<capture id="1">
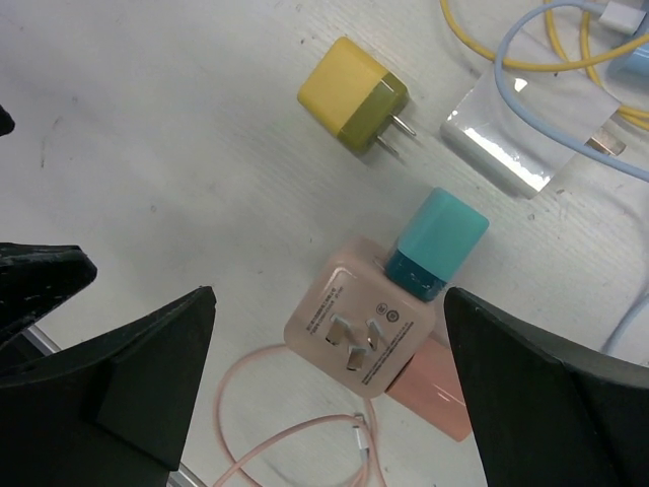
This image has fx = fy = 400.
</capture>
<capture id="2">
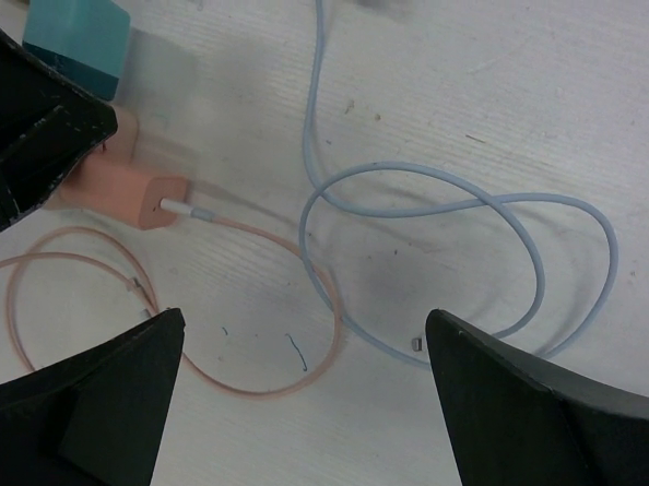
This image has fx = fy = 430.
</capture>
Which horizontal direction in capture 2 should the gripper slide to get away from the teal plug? right
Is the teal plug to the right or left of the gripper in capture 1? right
